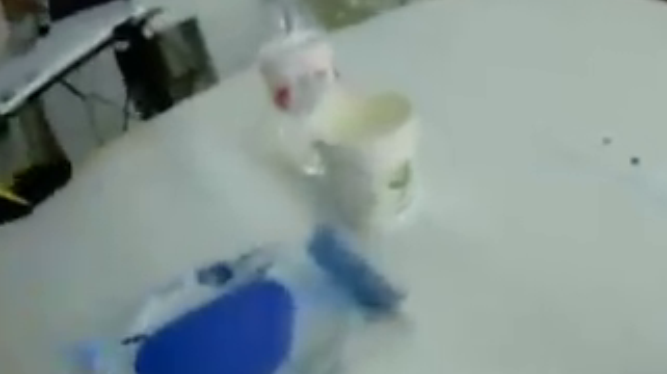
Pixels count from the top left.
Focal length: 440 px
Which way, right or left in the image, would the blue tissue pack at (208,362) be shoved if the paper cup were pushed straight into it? left
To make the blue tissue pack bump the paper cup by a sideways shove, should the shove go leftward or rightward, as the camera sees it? rightward
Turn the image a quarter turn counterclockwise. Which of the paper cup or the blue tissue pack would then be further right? the blue tissue pack
